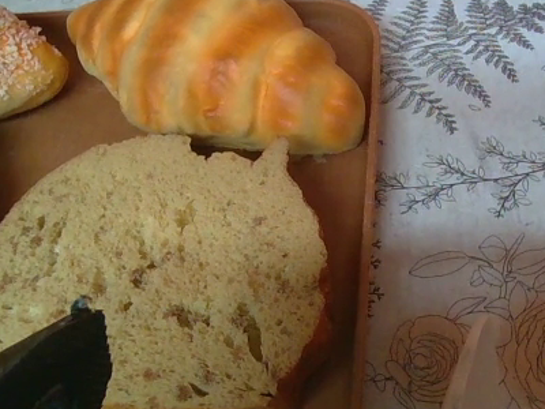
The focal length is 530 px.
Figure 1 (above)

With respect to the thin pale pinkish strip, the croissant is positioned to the left in the frame.
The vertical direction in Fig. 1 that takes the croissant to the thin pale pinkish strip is down.
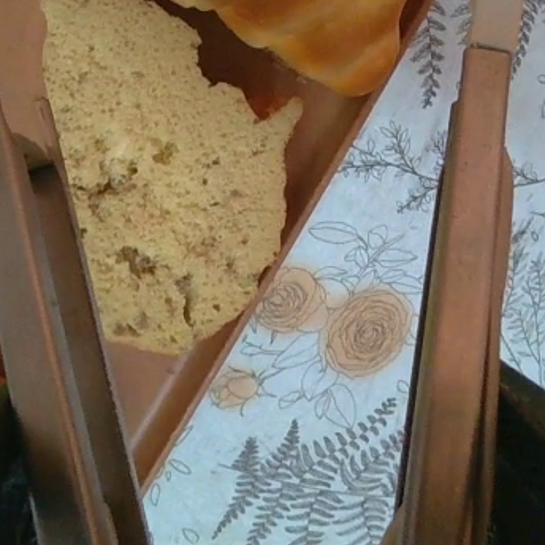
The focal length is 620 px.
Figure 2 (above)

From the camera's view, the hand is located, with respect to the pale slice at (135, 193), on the right.
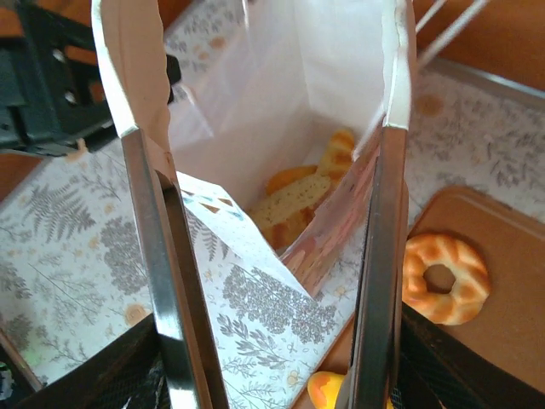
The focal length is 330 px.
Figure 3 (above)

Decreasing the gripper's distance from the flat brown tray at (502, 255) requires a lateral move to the right.
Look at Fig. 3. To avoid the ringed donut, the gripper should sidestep left.
